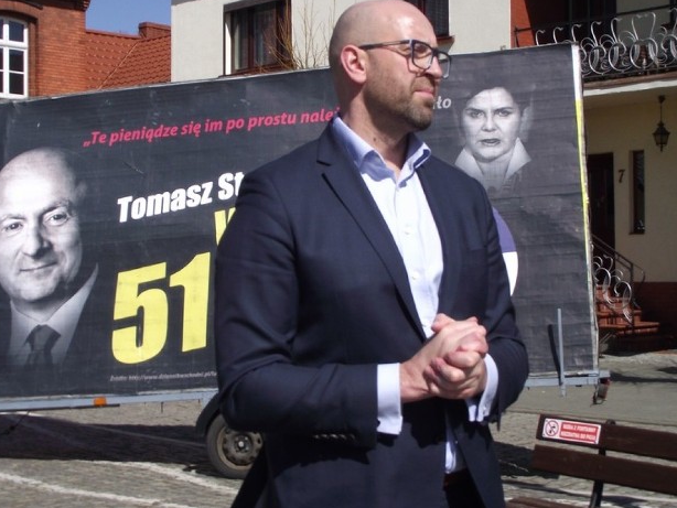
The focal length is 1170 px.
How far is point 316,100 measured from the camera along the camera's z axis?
932cm

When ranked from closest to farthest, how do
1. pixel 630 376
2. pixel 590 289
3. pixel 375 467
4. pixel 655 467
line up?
pixel 375 467 < pixel 655 467 < pixel 590 289 < pixel 630 376

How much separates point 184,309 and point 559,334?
297 cm

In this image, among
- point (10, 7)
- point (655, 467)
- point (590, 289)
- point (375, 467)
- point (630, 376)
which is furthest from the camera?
point (10, 7)

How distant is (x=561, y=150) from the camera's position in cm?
895

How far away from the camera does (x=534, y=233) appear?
8923mm

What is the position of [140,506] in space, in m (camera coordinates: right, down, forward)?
(-1.39, 1.77, 8.22)

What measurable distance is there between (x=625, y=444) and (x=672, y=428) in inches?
254

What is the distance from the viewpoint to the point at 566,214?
29.2ft

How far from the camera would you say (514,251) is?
29.2 feet

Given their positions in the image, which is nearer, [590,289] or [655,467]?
[655,467]

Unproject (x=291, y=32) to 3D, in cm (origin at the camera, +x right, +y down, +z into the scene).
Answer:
(-101, -480, 2529)

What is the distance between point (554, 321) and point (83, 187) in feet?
13.4

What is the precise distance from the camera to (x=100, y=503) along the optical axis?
835 cm

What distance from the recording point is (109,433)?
1212 cm

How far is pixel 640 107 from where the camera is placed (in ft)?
69.7

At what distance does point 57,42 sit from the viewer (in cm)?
3050

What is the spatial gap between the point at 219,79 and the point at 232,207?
1076 millimetres

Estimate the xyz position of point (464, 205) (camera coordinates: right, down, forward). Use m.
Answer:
(0.30, -0.11, 2.75)

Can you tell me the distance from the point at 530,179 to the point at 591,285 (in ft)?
3.06

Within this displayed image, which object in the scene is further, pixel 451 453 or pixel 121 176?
pixel 121 176

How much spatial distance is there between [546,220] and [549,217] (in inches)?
1.4

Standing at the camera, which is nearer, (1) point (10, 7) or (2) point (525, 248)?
(2) point (525, 248)
